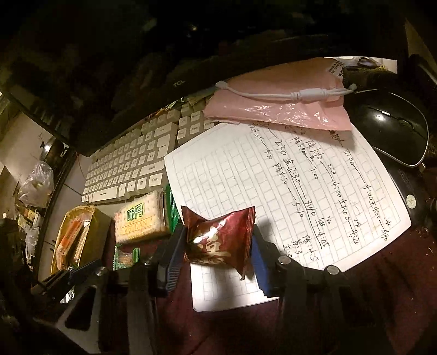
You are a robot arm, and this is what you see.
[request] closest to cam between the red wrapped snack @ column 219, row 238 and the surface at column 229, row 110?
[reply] The red wrapped snack @ column 219, row 238
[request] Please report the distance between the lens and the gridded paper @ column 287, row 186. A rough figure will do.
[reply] 116 millimeters
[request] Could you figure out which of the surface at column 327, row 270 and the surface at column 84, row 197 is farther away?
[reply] The surface at column 84, row 197
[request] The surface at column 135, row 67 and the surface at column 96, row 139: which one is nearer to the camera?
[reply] The surface at column 135, row 67
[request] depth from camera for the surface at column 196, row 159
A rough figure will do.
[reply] 161 millimeters
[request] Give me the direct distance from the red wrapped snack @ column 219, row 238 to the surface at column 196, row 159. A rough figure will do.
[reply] 83 millimeters
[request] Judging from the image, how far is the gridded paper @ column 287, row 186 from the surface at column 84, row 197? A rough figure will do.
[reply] 377 millimeters
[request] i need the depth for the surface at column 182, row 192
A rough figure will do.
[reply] 157 millimeters
